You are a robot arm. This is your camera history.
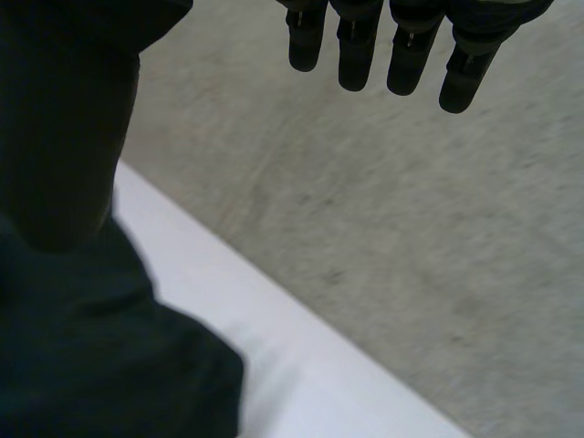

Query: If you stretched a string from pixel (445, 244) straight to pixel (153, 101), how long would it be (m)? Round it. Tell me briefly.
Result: Estimated: 0.58 m.
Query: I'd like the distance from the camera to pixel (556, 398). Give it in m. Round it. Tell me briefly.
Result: 0.50 m, roughly.
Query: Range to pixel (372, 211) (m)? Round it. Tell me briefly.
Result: Roughly 0.57 m.
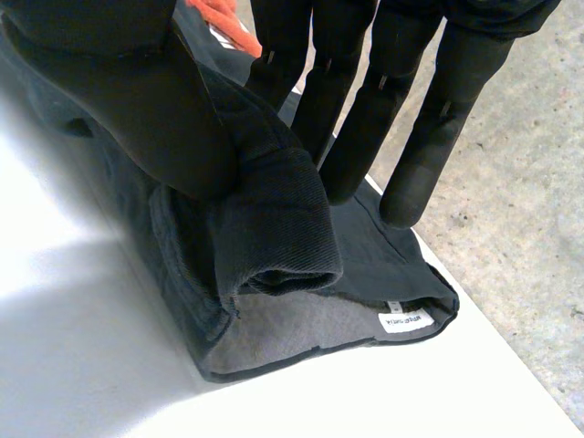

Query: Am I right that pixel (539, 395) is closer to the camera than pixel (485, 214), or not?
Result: yep
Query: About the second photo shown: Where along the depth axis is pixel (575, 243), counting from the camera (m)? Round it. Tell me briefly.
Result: Roughly 0.52 m from the viewpoint.
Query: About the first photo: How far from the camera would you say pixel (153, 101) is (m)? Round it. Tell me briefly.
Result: It's about 0.69 m away.
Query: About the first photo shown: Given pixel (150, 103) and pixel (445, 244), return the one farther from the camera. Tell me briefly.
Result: That's pixel (150, 103).
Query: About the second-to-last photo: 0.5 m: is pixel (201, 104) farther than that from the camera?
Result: yep
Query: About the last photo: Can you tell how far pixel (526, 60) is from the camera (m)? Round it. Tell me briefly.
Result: It's roughly 0.53 m from the lens.
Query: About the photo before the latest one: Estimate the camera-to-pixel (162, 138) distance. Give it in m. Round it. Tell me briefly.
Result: Around 0.68 m.
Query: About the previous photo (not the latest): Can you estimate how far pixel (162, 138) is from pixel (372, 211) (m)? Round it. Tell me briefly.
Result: Looks like 0.41 m.
